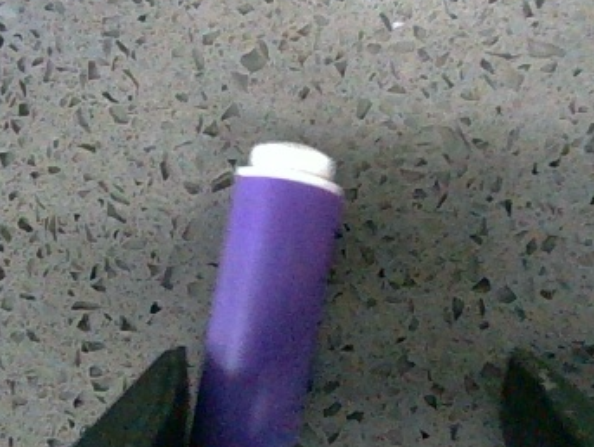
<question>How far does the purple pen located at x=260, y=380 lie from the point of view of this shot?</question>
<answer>roughly 9.2 centimeters</answer>
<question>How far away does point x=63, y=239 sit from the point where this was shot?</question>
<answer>roughly 10.7 centimeters</answer>
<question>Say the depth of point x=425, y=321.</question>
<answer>roughly 10.3 centimeters</answer>
